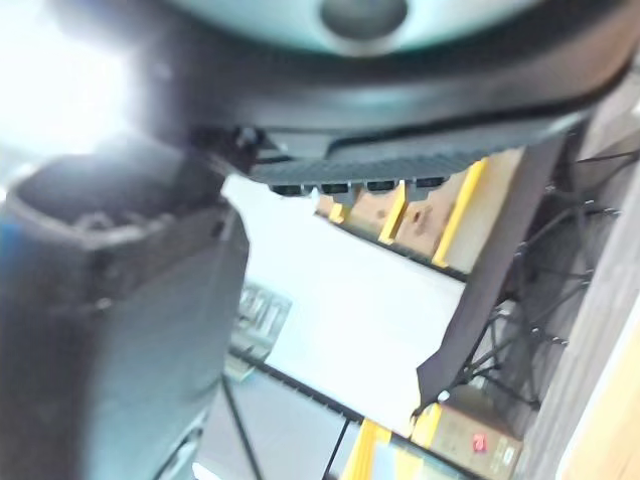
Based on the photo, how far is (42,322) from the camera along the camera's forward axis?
0.038 meters

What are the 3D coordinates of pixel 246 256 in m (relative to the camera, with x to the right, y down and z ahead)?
(-0.019, 0.004, 0.078)

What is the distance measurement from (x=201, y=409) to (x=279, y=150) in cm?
6.5

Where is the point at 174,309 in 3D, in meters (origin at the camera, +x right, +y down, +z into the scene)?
(-0.027, 0.013, 0.057)

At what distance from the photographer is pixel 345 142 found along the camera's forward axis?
0.063 m

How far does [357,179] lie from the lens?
9.0 cm

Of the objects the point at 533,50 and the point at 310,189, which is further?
the point at 310,189

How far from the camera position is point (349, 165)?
8.0cm

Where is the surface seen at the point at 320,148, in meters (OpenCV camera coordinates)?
(0.000, -0.019, 0.065)

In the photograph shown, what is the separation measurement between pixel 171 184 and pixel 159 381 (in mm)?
39

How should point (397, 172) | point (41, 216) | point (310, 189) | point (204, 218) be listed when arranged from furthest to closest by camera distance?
point (310, 189) → point (397, 172) → point (204, 218) → point (41, 216)

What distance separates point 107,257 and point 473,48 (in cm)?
5.5

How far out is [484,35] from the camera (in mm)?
40

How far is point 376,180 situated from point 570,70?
55 millimetres

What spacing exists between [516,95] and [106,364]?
0.236 feet

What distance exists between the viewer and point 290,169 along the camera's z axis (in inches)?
3.10

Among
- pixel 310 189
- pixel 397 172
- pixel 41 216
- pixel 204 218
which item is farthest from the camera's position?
pixel 310 189

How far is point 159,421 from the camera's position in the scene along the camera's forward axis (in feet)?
0.212

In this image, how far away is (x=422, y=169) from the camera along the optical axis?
0.256 ft

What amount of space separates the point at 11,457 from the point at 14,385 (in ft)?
0.042

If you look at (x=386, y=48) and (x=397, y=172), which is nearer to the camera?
(x=386, y=48)

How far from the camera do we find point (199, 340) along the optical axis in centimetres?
7.0

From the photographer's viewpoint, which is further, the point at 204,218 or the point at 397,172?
the point at 397,172
